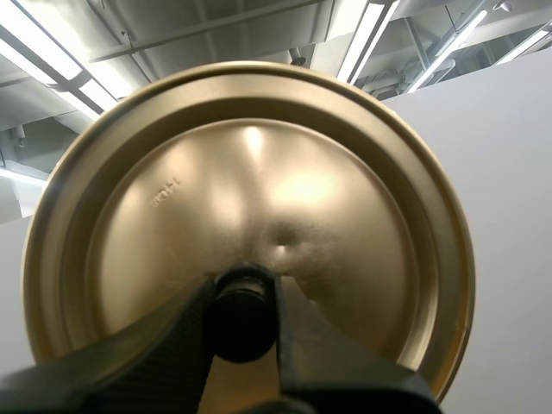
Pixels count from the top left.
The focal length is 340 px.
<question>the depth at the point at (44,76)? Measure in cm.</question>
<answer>111.0 cm</answer>
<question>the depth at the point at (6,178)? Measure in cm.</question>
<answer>187.8 cm</answer>
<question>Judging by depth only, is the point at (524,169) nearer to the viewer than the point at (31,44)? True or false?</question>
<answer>true</answer>
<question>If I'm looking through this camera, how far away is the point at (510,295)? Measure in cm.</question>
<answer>37.2 cm</answer>
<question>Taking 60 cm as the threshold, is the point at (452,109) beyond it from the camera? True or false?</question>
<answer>false</answer>
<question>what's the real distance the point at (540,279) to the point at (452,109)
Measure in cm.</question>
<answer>21.5 cm</answer>
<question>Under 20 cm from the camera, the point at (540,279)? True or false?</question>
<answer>false</answer>
